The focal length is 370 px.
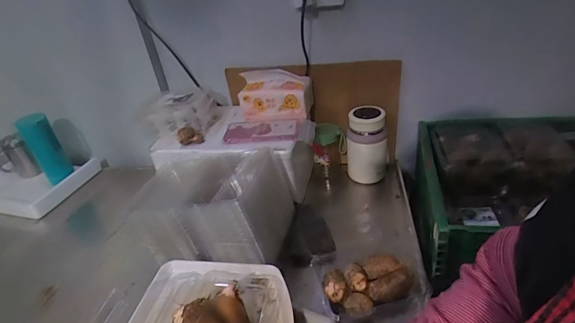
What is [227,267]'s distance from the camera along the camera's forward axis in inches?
23.17

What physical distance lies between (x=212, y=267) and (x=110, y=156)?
3.059ft

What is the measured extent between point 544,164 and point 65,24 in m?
1.255

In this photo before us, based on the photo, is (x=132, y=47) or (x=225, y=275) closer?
(x=225, y=275)

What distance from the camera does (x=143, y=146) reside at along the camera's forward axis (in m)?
1.304

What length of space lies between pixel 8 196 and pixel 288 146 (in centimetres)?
84.9

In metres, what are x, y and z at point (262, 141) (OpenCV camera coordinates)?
(-0.057, -0.045, 0.817)

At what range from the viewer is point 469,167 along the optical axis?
2.526ft

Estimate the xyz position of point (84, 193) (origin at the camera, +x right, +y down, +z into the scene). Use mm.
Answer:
(-631, 101, 1140)

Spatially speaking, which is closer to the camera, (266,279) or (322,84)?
(266,279)

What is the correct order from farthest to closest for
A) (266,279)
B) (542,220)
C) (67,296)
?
(67,296), (266,279), (542,220)

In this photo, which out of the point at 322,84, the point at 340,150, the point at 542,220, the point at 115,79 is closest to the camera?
the point at 542,220

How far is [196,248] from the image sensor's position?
0.695 m

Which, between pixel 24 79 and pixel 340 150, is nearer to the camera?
pixel 340 150

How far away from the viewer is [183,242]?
0.698 meters

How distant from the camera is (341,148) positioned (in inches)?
38.92

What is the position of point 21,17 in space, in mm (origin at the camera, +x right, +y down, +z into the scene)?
(-776, -420, 1068)

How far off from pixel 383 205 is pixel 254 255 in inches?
14.20

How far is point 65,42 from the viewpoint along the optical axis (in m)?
1.082

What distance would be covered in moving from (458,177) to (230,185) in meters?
0.483

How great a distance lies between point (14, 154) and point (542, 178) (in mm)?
1447

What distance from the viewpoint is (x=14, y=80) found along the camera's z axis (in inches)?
47.41

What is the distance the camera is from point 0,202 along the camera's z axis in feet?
3.402
